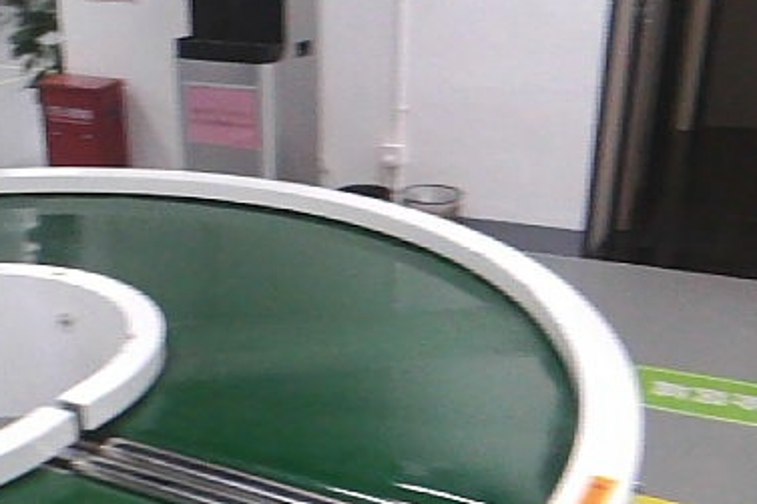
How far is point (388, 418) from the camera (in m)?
1.100
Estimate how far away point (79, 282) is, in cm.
139.4
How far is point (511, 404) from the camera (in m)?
1.131
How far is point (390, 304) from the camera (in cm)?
139.4
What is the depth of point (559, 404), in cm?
113.8
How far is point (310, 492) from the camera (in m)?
0.985
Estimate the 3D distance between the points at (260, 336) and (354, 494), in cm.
40.0
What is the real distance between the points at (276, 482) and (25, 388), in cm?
66.1
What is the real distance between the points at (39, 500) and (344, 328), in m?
0.505
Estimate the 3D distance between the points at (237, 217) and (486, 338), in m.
0.744
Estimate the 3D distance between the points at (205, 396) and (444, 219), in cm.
63.9
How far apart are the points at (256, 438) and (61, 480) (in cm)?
20.2
